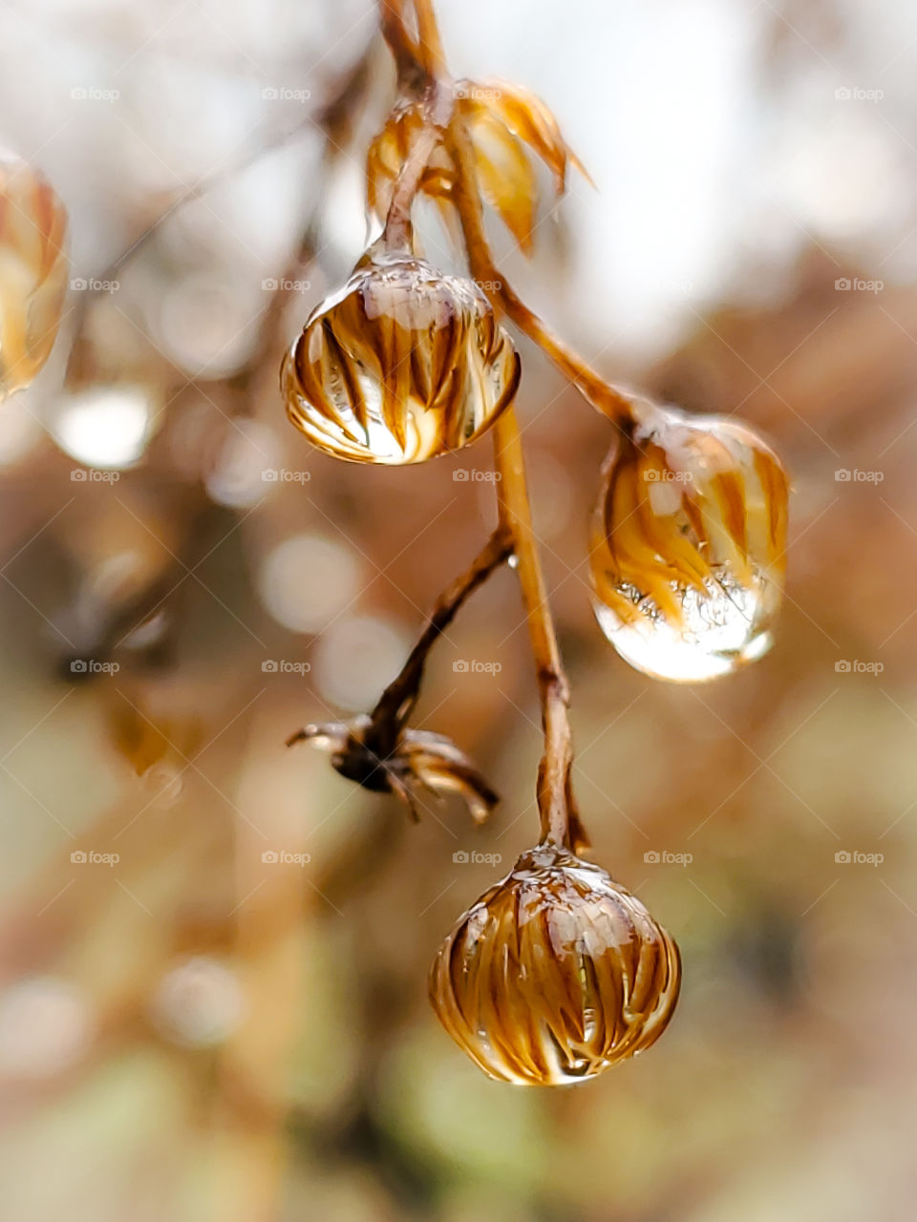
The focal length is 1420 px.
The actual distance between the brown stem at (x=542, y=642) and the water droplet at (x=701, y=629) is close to 4 mm.
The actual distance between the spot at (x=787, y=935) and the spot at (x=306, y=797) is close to 19 mm.
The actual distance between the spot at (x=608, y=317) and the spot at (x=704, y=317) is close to 4 mm.
